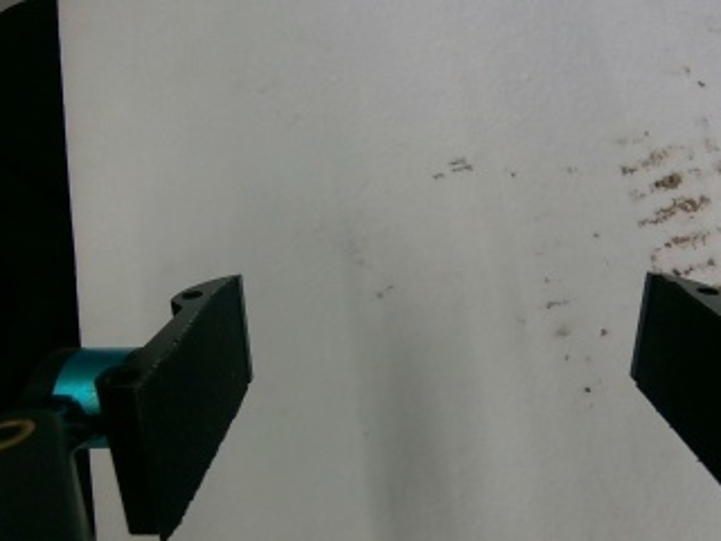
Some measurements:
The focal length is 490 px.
* **point (122, 278) camera depth:** 0.206 m.
* **point (697, 41) depth (from camera):** 0.192 m.
* **point (136, 204) behind point (472, 343) (depth):** 0.030 m.
* **point (282, 154) observed depth:** 0.207 m.
* **depth at point (348, 165):** 0.202 m.
* **depth of point (30, 258):** 0.318 m.
